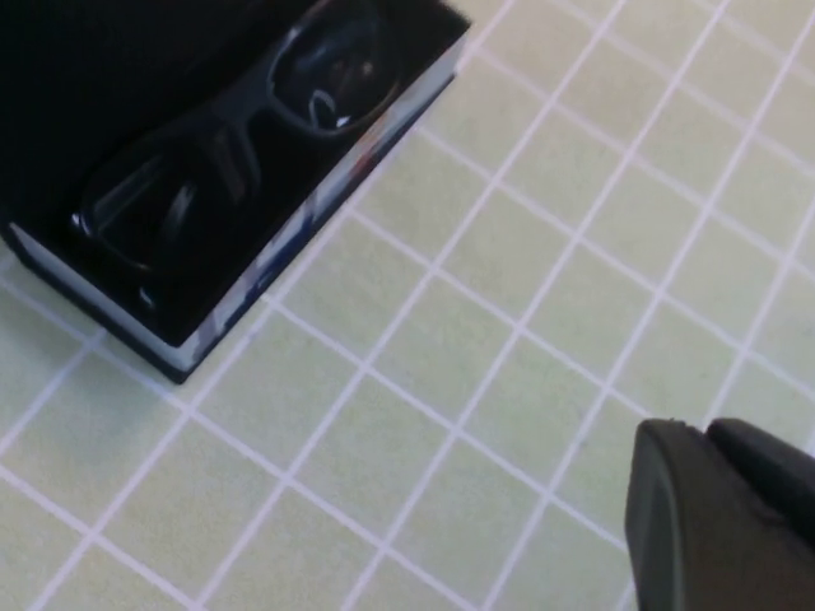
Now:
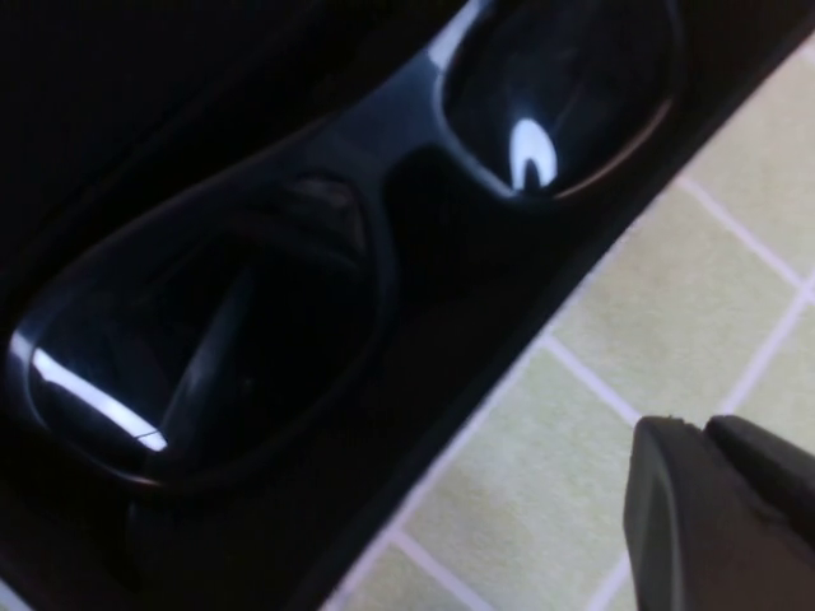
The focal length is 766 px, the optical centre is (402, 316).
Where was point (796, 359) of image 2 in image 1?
[489, 215]
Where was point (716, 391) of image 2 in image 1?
[447, 232]
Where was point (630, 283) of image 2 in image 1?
[397, 182]
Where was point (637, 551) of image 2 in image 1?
on the gripper
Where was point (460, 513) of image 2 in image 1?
[311, 296]
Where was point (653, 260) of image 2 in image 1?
[408, 170]
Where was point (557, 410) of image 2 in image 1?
[360, 245]
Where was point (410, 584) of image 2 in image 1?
[286, 330]
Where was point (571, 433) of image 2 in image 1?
[368, 256]
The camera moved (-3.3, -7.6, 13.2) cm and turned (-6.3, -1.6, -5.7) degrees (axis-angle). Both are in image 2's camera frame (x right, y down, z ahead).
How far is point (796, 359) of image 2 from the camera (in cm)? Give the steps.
Match in image 1: (489, 215)
Lens distortion: small
With the camera's turn undone = (489, 215) rotated by (6.3, 1.6, 5.7) degrees = (527, 138)
Shift in x = 527 − 796 = -269 px
Pixels from centre = 527 − 402 = 125 px
Depth = (focal length × move right − pixels from centre × move ahead) / shift = (766 × (-3.3) − 125 × 13.2) / (-269) = (-2527.8 − 1650) / (-269) = -4177.8 / (-269) = 15.5 cm
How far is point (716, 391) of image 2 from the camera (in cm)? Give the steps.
Match in image 1: (447, 232)
Lens distortion: small
With the camera's turn undone = (447, 232) rotated by (6.3, 1.6, 5.7) degrees = (482, 151)
Shift in y = 151 − 391 = -240 px
Pixels from centre = 151 − 316 = -165 px
Depth = (focal length × move down − pixels from centre × move ahead) / shift = (766 × (-7.6) − (-165) × 13.2) / (-240) = (-5821.6 − (-2178)) / (-240) = -3643.6 / (-240) = 15.2 cm
